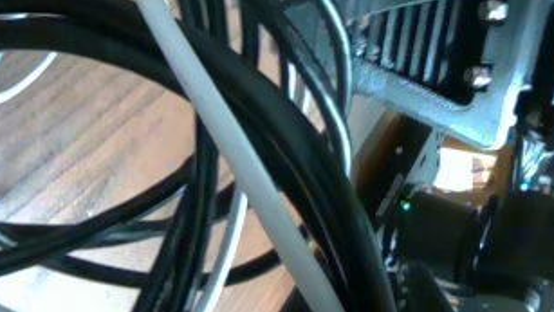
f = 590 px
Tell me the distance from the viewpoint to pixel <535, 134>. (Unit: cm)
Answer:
18.2 cm.
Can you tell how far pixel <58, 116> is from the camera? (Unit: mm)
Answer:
210 mm.
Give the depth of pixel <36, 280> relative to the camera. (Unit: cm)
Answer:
22.4 cm.
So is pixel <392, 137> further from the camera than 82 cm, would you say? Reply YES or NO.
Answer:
NO.
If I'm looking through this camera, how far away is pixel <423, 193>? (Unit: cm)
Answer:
45.5 cm.
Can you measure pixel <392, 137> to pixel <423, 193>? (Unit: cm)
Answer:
6.0 cm.
